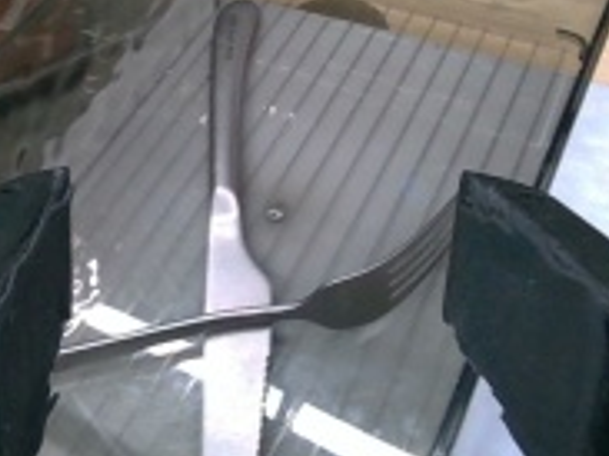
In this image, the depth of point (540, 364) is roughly 8.6 centimeters.
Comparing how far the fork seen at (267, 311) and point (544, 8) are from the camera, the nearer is the fork seen at (267, 311).
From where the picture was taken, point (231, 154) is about 26.8 centimeters away.
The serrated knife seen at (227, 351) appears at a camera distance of 22.3 centimeters.
